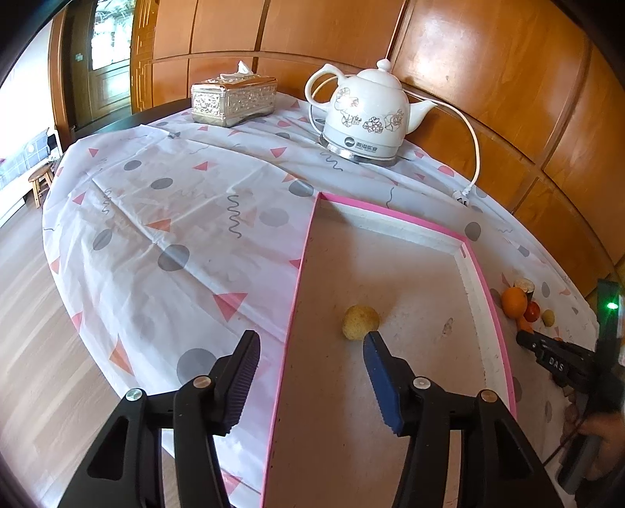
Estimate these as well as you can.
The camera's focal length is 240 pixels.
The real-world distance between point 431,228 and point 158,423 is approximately 28.6 centimetres.
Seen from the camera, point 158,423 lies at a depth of 5.9 centimetres.
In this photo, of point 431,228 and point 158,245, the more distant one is point 431,228.
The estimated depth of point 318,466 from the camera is 11.0 centimetres.
